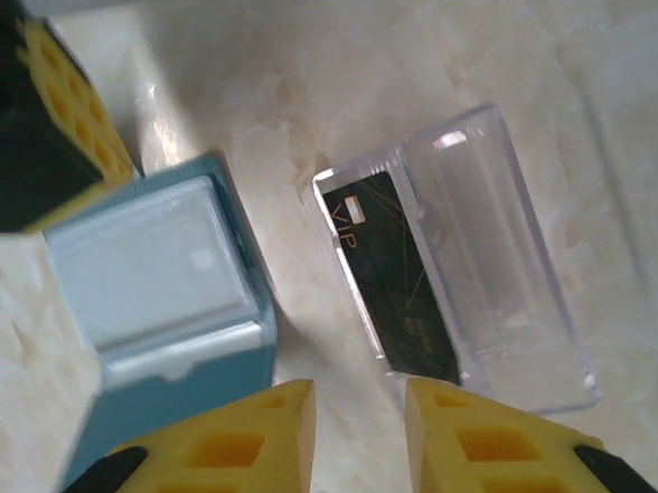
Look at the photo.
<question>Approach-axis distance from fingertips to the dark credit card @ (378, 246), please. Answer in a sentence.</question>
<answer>To be level with the dark credit card @ (378, 246), the gripper must still advance 3.3 inches.</answer>
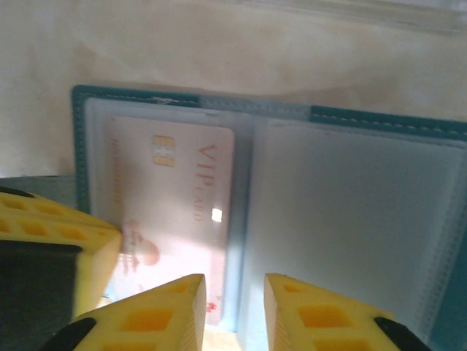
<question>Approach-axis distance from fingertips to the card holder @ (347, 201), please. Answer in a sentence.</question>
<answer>To be level with the card holder @ (347, 201), the gripper must still advance 0.9 inches.</answer>
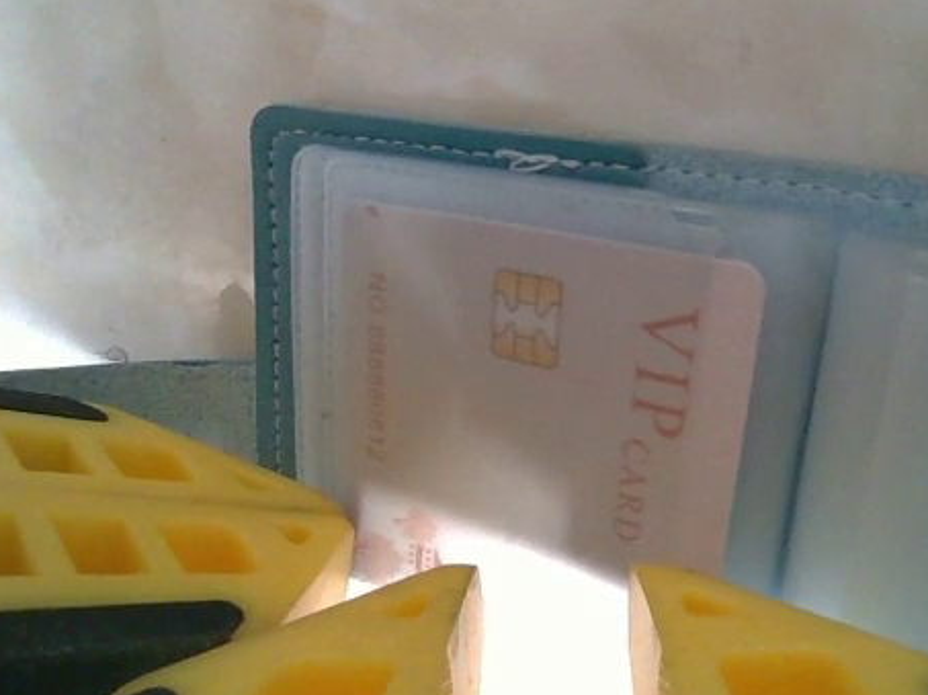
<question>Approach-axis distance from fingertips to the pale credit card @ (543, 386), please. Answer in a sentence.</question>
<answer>To be level with the pale credit card @ (543, 386), the gripper must still advance 0.6 inches.</answer>
